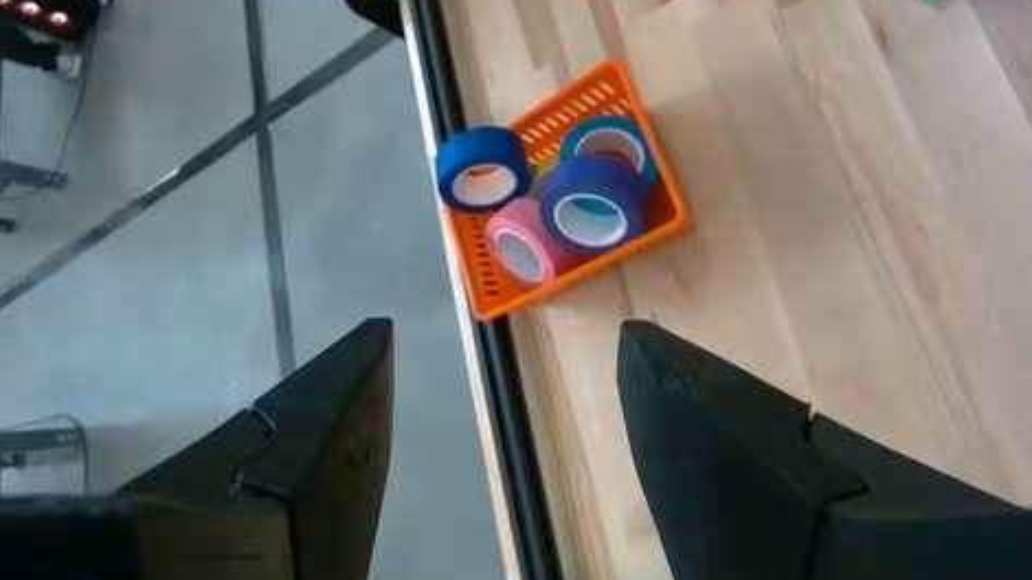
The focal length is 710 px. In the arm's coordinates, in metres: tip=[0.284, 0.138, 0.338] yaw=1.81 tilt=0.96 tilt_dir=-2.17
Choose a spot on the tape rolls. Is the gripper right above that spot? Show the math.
Tape rolls: at (554, 194)
Where the gripper would land: (957, 422)
Error right in the picture ≈ -0.156 m
Error up in the picture ≈ 0.131 m
Picture right, in the arm's axes = (cos(yaw), sin(yaw)) = (cos(1.81), sin(1.81)) = (-0.237, 0.972)
Picture up, in the arm's axes = (-sin(yaw), cos(yaw)) = (-0.972, -0.237)
Move = error right * picture right + error up * picture up = -0.156 * (-0.237, 0.972) + 0.131 * (-0.972, -0.237) = (-0.090, -0.183) m
Goal = tip + move = (0.284, 0.138) + (-0.090, -0.183) = (0.194, -0.045) m
Length of the move = sqrt((-0.090)^2 + (-0.183)^2) = 0.204 m
Lined up (within 0.02 m)? 0.204 >= 0.02, so no
